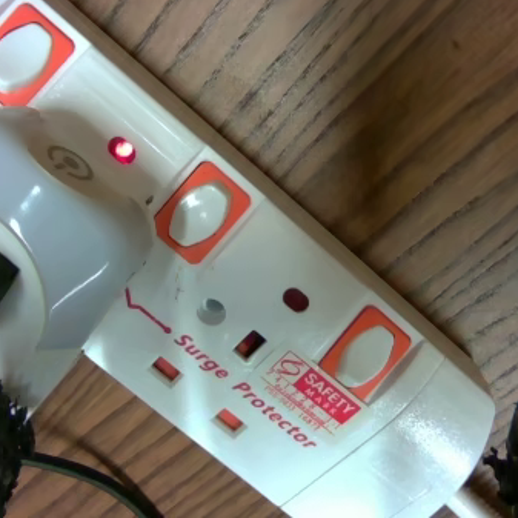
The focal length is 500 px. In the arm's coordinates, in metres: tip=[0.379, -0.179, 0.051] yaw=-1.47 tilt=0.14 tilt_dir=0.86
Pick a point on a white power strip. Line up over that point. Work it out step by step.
White power strip: pixel (259, 335)
Where the gripper would land: (281, 340)
Offset right in the image ≈ -0.005 m
Offset up in the image ≈ 0.001 m
Image right, in the arm's axes = (cos(yaw), sin(yaw)) = (cos(-1.47), sin(-1.47)) = (0.101, -0.995)
Image up, in the arm's axes = (-sin(yaw), cos(yaw)) = (0.995, 0.101)
Move = offset right × image right + offset up × image up = -0.005 × (0.101, -0.995) + 0.001 × (0.995, 0.101) = (0.000, 0.005) m
Goal = tip + move = (0.379, -0.179) + (0.000, 0.005) = (0.379, -0.174) m
Length of the move = √(0.000² + 0.005²) = 0.005 m
Lined up already (within 0.02 m)? 0.005 < 0.02, so yes
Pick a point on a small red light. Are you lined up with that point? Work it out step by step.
Small red light: pixel (122, 148)
Where the gripper would land: (281, 340)
Offset right in the image ≈ -0.038 m
Offset up in the image ≈ 0.046 m
Image right, in the arm's axes = (cos(yaw), sin(yaw)) = (cos(-1.47), sin(-1.47)) = (0.101, -0.995)
Image up, in the arm's axes = (-sin(yaw), cos(yaw)) = (0.995, 0.101)
Move = offset right × image right + offset up × image up = -0.038 × (0.101, -0.995) + 0.046 × (0.995, 0.101) = (0.042, 0.042) m
Goal = tip + move = (0.379, -0.179) + (0.042, 0.042) = (0.421, -0.137) m
Length of the move = √(0.042² + 0.042²) = 0.059 m
Lined up (within 0.02 m)? 0.059 ≥ 0.02, so no
